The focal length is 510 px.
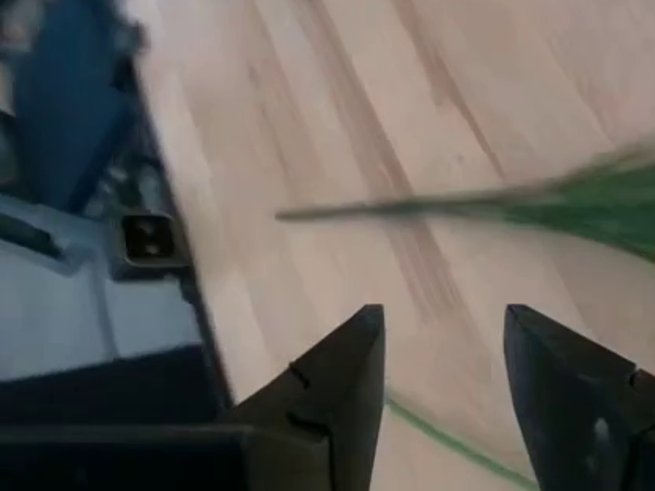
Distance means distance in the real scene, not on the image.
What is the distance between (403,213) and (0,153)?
84.1cm

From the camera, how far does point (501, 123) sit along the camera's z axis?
0.757ft

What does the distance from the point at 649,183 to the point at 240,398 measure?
274 millimetres

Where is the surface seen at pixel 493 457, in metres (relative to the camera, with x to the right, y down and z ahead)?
(0.077, 0.098, 0.227)

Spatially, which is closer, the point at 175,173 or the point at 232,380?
the point at 232,380

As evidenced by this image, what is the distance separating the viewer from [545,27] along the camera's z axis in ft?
0.716

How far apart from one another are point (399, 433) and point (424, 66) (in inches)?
7.55

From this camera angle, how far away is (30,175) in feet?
4.213

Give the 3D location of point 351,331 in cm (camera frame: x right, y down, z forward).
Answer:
(0.5, 1.5, 9.0)

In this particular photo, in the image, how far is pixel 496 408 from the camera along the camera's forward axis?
8.95 inches

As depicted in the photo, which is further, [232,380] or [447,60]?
[232,380]

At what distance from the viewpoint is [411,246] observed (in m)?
0.261

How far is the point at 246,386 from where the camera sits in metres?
0.342

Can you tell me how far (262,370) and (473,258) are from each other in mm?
163

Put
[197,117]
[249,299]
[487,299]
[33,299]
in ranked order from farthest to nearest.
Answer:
1. [33,299]
2. [197,117]
3. [249,299]
4. [487,299]

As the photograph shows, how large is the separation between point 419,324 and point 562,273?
7.8cm

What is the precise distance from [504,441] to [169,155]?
319 millimetres

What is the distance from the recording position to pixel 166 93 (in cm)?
41.9

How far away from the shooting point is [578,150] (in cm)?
20.7

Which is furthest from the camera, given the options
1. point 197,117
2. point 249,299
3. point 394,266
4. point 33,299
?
point 33,299

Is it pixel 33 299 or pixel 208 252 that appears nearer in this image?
pixel 208 252

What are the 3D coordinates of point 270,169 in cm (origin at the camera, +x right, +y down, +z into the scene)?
(-3.6, -4.9, 33.4)

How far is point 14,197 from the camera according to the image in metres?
1.057
